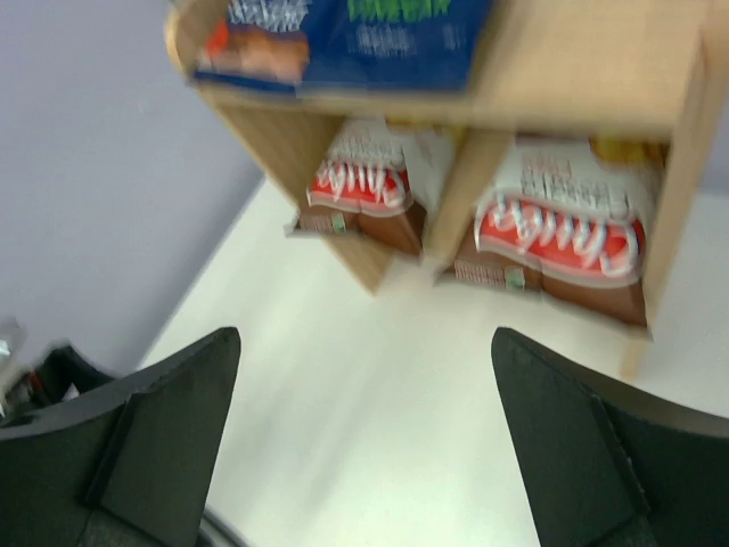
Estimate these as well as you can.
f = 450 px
[INFO] shelf (x, y): column 570, row 80
[INFO] 3D dist pixel column 680, row 25 to pixel column 70, row 130: 81.1 centimetres
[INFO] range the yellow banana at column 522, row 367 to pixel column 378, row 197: no yellow banana visible
[INFO] lens-to-pixel column 343, row 128 distance: 52.0 centimetres
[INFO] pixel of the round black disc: not in view
